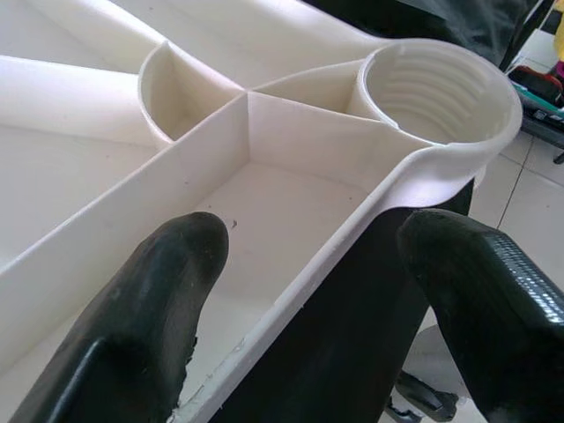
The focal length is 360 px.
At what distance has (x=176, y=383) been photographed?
67mm

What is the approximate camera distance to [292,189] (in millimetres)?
154

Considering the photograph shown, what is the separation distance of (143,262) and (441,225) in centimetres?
6.6

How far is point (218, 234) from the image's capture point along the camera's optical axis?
0.312ft

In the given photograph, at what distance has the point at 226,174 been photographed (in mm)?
155

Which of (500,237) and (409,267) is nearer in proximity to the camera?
(500,237)

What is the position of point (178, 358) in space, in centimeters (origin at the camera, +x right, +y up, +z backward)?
(-2.0, -2.8, -6.7)

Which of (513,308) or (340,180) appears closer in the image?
(513,308)

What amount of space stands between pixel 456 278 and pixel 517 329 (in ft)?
0.057

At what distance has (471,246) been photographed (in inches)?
2.81

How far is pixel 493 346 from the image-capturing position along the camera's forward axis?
0.204 ft

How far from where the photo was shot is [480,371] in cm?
6.7

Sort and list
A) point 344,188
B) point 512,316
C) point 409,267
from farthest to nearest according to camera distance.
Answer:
point 344,188
point 409,267
point 512,316

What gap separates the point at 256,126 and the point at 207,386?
0.343 feet

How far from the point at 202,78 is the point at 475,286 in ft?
0.452

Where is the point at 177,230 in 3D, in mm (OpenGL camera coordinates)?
(-24, -4, -80)

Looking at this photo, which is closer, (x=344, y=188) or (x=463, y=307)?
(x=463, y=307)

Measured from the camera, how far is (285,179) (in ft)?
0.519

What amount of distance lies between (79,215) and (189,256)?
5.1 centimetres

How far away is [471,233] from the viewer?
0.243ft

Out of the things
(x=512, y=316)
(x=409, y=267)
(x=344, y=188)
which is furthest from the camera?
(x=344, y=188)

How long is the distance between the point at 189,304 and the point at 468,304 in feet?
0.181

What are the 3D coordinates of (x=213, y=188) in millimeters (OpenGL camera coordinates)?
(-30, 10, -151)
